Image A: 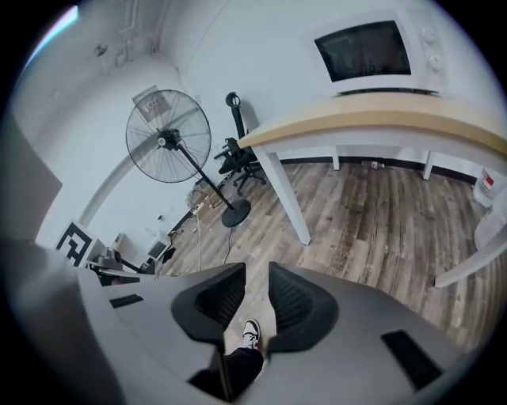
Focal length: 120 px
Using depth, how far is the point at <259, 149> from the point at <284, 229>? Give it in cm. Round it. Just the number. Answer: 83
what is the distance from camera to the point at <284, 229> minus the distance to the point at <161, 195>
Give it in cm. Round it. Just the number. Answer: -98
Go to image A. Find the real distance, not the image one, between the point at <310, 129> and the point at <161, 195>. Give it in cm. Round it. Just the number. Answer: 269
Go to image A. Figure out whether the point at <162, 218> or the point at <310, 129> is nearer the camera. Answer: point at <310, 129>
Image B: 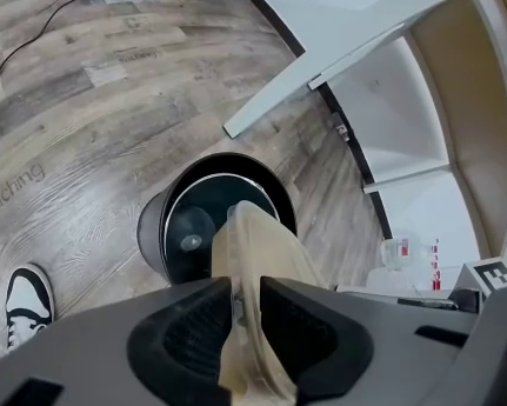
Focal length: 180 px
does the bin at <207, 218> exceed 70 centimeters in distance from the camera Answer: No.
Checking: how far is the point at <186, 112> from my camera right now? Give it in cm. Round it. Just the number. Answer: 52
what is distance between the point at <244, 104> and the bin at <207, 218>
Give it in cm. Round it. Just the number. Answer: 51
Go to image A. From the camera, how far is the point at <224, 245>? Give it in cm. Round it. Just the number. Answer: 133
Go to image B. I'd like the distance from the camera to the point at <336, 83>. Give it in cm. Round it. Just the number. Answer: 120
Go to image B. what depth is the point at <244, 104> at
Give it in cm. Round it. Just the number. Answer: 70
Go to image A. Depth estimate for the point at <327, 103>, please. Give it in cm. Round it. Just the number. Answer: 27
